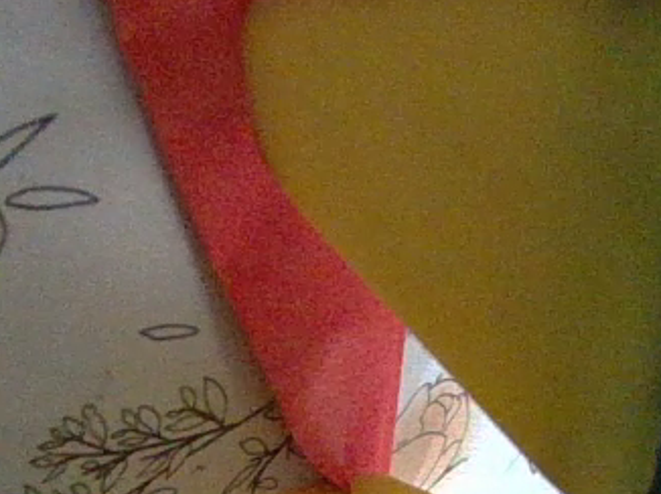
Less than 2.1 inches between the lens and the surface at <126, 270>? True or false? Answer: false
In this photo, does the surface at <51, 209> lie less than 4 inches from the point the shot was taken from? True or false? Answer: true
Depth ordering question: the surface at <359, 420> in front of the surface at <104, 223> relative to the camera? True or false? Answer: false
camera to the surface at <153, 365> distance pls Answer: 2.9 inches
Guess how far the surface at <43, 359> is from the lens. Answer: 2.6 inches
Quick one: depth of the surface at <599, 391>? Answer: 1.7 inches
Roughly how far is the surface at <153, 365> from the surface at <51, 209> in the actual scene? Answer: 0.7 inches
